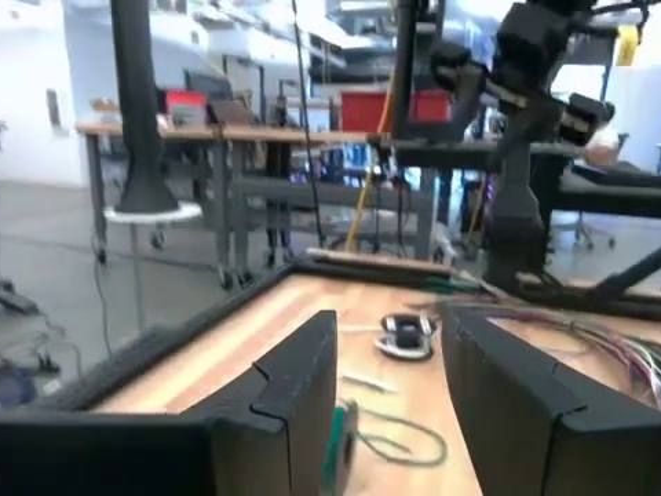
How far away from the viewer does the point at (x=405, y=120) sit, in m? 1.135
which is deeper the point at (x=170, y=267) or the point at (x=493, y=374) point at (x=170, y=267)
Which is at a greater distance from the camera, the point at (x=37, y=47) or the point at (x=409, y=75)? point at (x=37, y=47)
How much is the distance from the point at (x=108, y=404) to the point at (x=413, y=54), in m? 1.055
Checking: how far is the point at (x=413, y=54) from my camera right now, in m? 1.143
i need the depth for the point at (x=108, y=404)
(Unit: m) 0.426
